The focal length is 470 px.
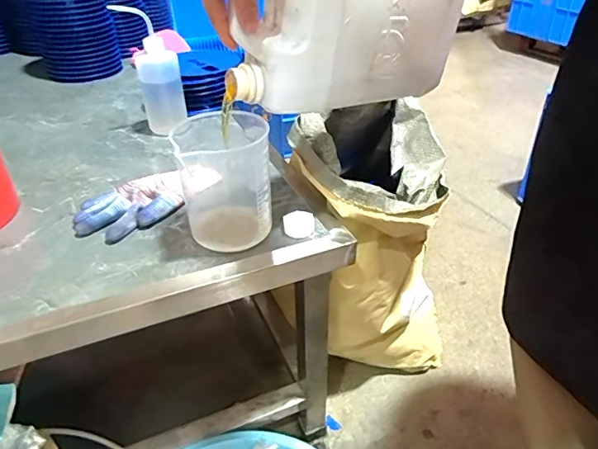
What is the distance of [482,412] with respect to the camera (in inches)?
34.63

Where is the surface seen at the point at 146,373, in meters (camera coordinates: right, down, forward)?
(-0.289, 0.282, 0.897)

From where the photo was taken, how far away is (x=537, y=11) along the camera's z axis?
92.36 inches

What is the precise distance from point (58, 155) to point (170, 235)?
0.34 m

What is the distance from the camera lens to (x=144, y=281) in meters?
0.54

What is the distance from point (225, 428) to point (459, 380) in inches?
18.91

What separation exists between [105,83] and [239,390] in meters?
0.74

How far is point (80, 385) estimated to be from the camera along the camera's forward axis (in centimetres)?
82.9

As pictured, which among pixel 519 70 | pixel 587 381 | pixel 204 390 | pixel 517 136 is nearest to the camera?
pixel 587 381

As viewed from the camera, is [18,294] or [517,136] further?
[517,136]

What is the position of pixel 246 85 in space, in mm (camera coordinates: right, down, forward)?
(-56, -149, 506)

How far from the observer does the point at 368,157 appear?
3.276ft

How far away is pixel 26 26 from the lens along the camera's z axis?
1.25 metres

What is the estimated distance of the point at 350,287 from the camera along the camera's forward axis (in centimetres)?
72.6

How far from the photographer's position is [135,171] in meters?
0.74

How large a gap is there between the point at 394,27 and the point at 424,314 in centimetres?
61.0

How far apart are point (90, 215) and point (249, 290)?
0.24 meters

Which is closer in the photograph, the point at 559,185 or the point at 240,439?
the point at 559,185

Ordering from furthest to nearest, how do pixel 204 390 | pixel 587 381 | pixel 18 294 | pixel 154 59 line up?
pixel 204 390, pixel 154 59, pixel 18 294, pixel 587 381

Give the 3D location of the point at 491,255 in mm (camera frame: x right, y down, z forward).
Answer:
(497, 80, 1224)

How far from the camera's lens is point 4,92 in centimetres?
104.0

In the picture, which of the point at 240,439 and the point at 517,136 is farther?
the point at 517,136

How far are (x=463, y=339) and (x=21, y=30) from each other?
4.411 feet
